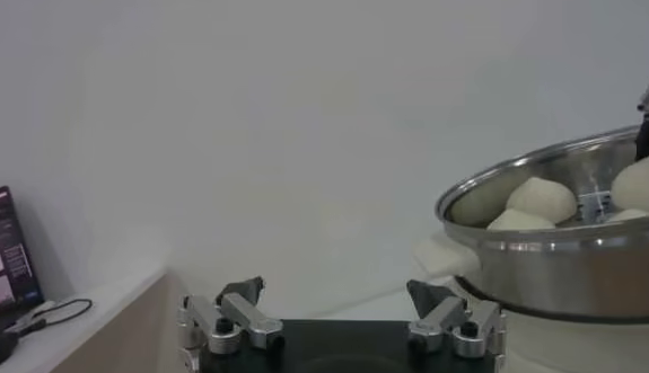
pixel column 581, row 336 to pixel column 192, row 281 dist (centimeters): 66
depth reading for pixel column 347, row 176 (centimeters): 70
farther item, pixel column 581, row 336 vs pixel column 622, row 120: pixel column 622, row 120
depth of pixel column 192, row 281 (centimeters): 75
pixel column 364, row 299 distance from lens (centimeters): 73
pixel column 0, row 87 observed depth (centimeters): 71
